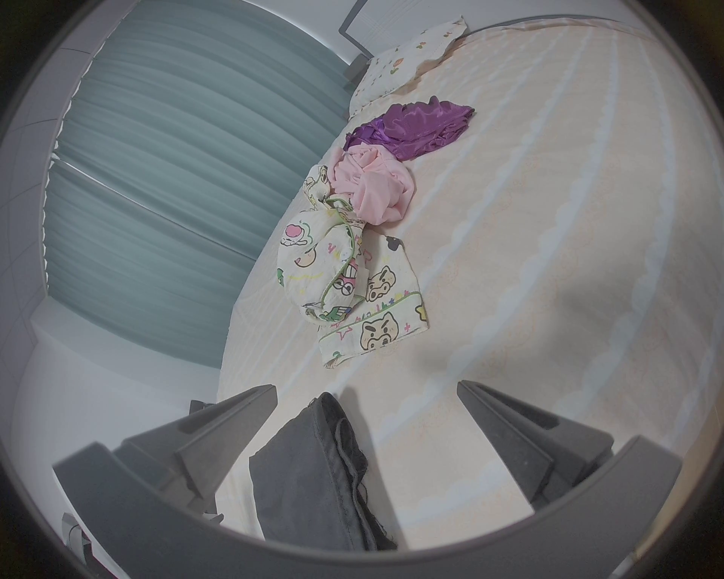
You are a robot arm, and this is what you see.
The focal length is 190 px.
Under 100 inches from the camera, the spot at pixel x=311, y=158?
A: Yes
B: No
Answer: A
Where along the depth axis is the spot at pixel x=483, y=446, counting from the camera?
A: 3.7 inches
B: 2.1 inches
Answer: A
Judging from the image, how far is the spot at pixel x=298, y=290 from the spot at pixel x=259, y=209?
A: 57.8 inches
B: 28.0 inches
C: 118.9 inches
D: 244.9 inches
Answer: A
